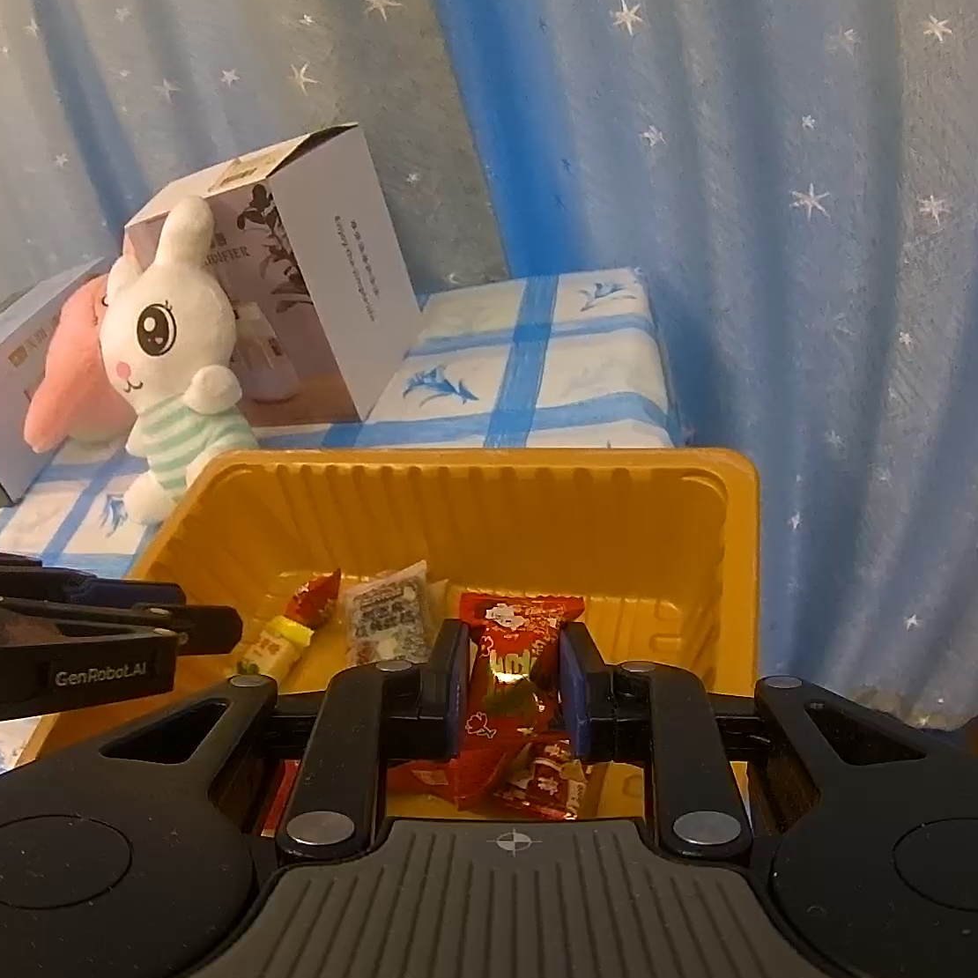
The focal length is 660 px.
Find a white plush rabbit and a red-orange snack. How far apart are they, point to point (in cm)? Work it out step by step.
White plush rabbit: pixel (169, 322), depth ≈ 34.0 cm
Red-orange snack: pixel (311, 608), depth ≈ 31.1 cm
Difference across the image ≈ 18.4 cm
Depth difference = 34.0 - 31.1 = 2.9 cm
Straight-line distance = √(difference across the image² + depth difference²) = √(18.4² + 2.9²) = 18.6 cm
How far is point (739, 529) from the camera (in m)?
0.223
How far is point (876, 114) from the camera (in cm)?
36.4
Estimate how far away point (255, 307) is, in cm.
40.2
